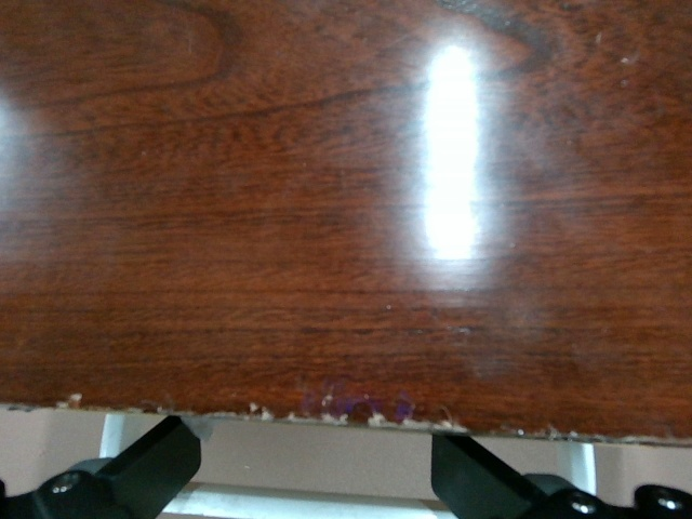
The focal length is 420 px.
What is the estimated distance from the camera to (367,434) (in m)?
0.289

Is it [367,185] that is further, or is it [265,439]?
[265,439]

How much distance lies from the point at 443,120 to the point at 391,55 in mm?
25

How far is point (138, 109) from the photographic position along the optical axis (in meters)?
0.117

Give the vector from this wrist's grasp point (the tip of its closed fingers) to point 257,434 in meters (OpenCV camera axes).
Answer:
(-0.054, 0.058, 0.130)

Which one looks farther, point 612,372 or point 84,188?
point 84,188

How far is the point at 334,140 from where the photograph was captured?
0.110 m

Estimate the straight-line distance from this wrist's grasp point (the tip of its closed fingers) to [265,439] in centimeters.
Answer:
15.0

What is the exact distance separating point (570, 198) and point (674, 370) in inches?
1.72

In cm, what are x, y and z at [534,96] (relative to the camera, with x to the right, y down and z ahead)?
(4.9, -4.4, 10.9)

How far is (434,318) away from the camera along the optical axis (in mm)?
96

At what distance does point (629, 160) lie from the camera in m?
0.102

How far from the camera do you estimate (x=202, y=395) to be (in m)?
0.095

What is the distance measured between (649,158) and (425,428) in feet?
0.279

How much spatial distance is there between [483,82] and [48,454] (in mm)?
363

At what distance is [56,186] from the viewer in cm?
11.3

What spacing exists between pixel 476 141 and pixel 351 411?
0.073 m

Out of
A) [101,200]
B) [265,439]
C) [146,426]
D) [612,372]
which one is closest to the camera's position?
[612,372]

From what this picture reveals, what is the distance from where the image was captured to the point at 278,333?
0.319ft

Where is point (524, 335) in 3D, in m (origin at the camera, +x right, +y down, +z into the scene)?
(0.039, 0.016, 0.093)

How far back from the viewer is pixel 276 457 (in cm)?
28.9

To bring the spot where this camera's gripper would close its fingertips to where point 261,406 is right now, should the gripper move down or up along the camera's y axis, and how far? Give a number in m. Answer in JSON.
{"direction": "up", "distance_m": 0.031}

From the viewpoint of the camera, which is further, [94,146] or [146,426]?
[146,426]

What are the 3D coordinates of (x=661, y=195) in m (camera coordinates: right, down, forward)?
(0.075, -0.017, 0.099)

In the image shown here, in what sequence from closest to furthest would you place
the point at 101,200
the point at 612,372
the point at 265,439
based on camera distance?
the point at 612,372, the point at 101,200, the point at 265,439

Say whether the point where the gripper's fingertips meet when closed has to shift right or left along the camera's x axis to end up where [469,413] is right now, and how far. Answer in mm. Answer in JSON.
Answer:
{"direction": "right", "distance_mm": 36}

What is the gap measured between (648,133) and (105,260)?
0.140 meters
